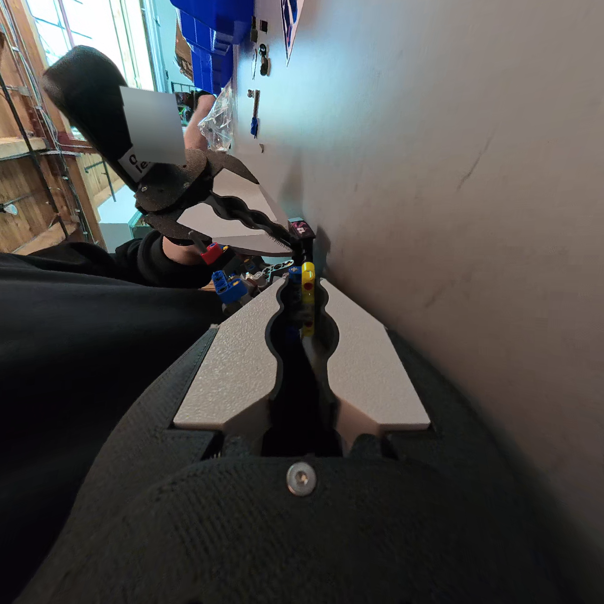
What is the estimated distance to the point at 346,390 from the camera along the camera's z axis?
2.80 inches

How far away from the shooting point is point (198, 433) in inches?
2.41

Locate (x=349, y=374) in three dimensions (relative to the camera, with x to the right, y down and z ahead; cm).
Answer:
(1.4, 2.2, 7.6)

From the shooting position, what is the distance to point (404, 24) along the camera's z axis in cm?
9.1

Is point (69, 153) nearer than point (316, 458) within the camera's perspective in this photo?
No

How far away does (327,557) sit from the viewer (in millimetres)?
40

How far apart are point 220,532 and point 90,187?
620.8 cm

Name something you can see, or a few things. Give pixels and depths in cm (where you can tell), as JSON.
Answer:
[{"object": "table", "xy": [457, 163], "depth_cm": 7.5}, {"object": "clear plastic bag", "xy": [219, 120]}, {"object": "blue pin", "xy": [294, 271]}]

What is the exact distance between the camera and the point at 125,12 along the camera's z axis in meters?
4.26

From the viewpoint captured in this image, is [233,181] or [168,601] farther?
[233,181]

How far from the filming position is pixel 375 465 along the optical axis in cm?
5.2

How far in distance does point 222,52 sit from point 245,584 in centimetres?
66.6

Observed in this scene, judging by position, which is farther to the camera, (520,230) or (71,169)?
(71,169)

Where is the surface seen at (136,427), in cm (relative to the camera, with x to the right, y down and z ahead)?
(-4.1, 3.1, 6.2)

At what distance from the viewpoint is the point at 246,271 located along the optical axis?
0.19 metres

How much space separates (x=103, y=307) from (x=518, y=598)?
0.33 meters

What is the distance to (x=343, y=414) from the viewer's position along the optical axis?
69 millimetres

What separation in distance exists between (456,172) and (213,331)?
0.308 feet
